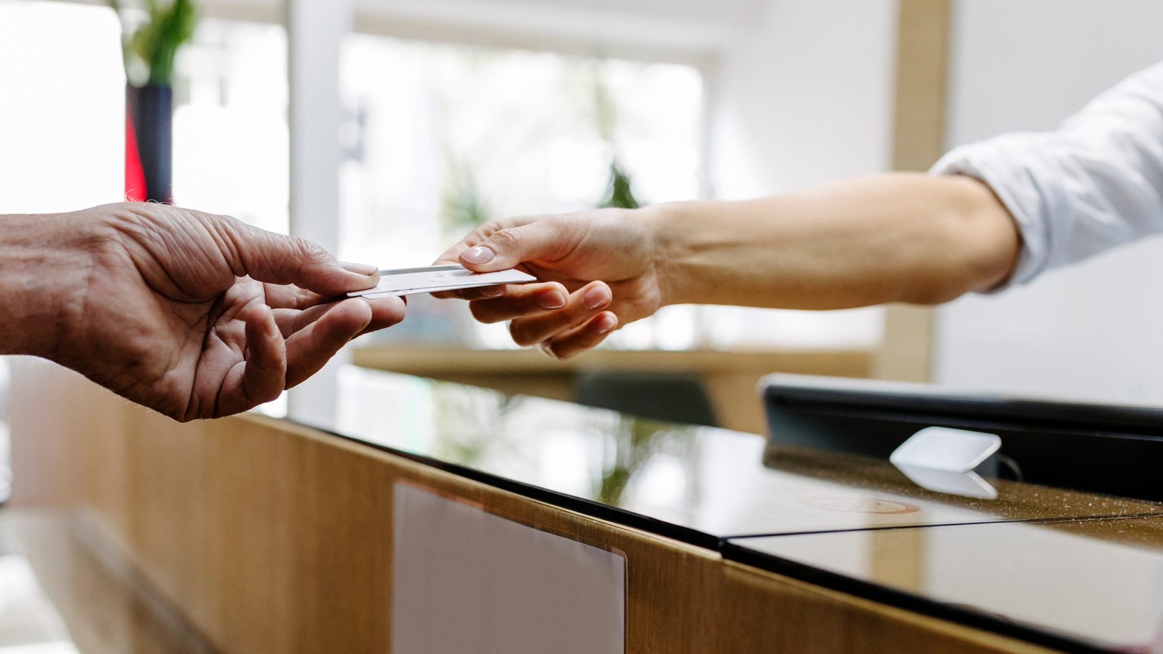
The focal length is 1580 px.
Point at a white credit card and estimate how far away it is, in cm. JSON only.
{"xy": [439, 280], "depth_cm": 67.2}
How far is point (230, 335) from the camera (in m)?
0.707
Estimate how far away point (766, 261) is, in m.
0.874
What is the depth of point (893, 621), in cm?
47.5
